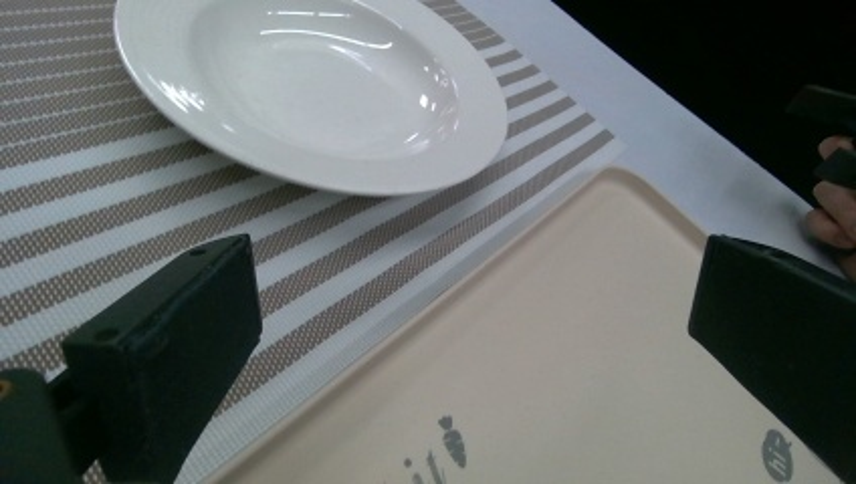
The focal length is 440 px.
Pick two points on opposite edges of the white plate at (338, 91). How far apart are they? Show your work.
Real size ≈ 19.7 cm
Opposite edges: (150, 97), (503, 97)
Size in the image = 503 − 150 = 353 px
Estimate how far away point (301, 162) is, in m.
0.196
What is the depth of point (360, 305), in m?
0.201
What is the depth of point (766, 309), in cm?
7.8
